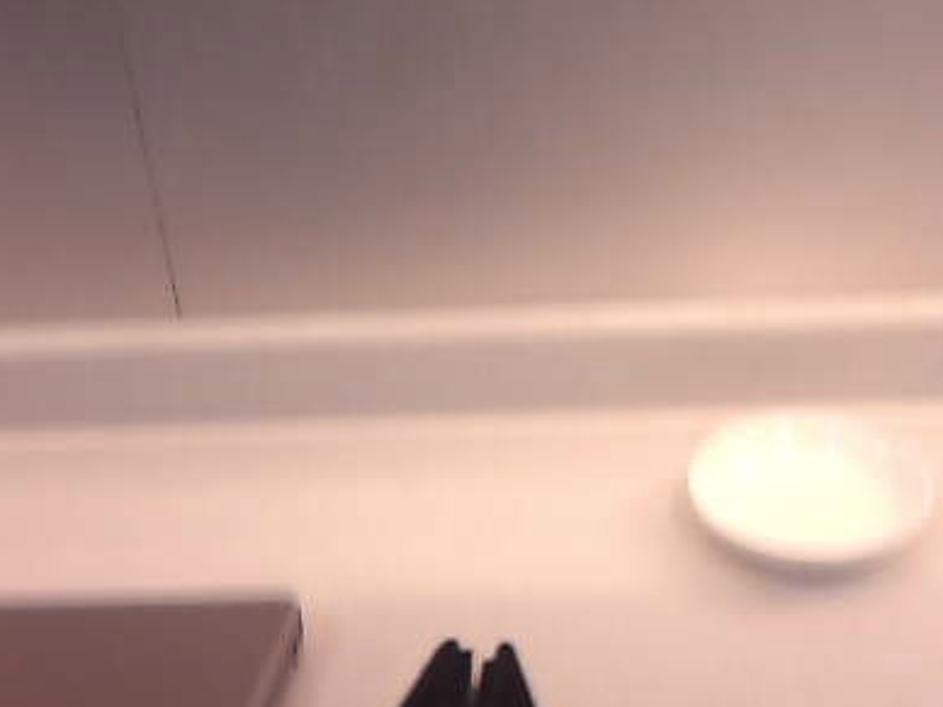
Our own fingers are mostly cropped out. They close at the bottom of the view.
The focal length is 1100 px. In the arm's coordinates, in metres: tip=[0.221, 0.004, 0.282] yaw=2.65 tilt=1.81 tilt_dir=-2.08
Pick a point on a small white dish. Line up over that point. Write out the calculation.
Small white dish: at (812, 491)
Spot straight below the gripper: below the image
Offset right in the image ≈ 0.096 m
Offset up in the image ≈ 0.358 m
Image right, in the arm's axes = (cos(yaw), sin(yaw)) = (cos(2.65), sin(2.65)) = (-0.882, 0.472)
Image up, in the arm's axes = (-sin(yaw), cos(yaw)) = (-0.472, -0.882)
Move = offset right × image right + offset up × image up = 0.096 × (-0.882, 0.472) + 0.358 × (-0.472, -0.882) = (-0.254, -0.270) m
New position = tip + move = (0.221, 0.004) + (-0.254, -0.270) = (-0.033, -0.266) m
Distance to move = √((-0.254)² + (-0.270)²) = 0.371 m
Lined up before the move (within 0.02 m)? 0.371 ≥ 0.02, so no
